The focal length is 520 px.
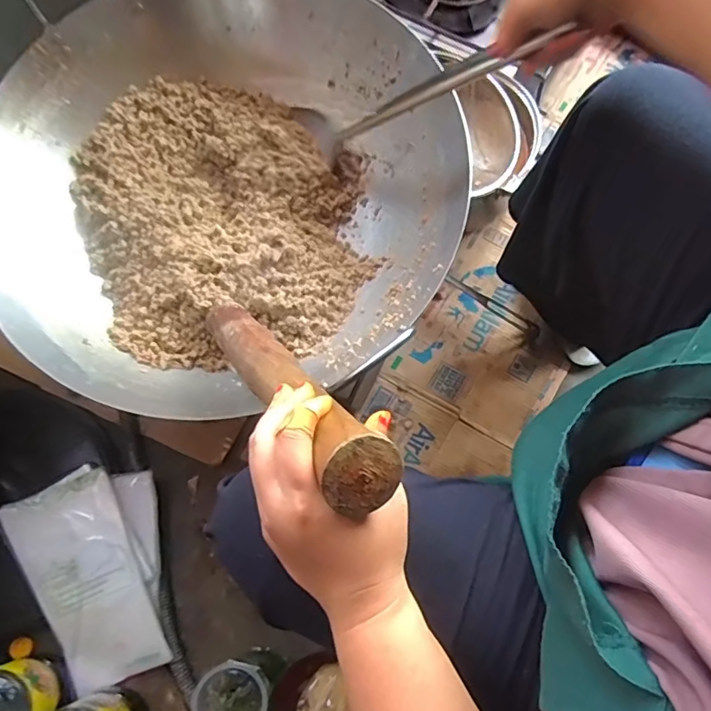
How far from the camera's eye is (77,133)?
2.581 feet

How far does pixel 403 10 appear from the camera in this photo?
0.963 metres

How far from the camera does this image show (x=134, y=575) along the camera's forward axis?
30.97 inches

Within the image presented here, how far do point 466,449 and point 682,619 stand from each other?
2.216ft

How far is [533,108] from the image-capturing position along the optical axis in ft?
2.811

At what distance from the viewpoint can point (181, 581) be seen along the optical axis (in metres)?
0.817

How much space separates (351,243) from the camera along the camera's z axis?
0.785 m

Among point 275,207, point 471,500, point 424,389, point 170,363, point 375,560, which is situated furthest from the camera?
point 424,389

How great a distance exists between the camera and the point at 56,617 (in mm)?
792

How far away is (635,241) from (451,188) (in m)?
0.261

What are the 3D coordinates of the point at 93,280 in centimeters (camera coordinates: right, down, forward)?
(-33.7, -9.3, 75.5)

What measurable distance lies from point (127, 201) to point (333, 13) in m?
0.366

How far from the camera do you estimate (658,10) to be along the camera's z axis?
0.373 metres

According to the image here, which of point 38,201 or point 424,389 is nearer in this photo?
point 38,201

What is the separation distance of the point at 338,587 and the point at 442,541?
83 millimetres

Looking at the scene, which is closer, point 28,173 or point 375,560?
point 375,560

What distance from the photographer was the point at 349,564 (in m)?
0.292

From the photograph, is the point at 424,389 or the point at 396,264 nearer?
the point at 396,264

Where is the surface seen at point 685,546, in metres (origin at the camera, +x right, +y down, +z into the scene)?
(0.135, 0.078, 0.191)

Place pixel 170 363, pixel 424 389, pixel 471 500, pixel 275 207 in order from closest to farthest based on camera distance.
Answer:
1. pixel 471 500
2. pixel 170 363
3. pixel 275 207
4. pixel 424 389

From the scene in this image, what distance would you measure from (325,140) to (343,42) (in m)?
0.124

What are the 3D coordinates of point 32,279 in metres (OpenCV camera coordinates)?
(-0.379, -0.085, 0.695)

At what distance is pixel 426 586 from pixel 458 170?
1.664 feet
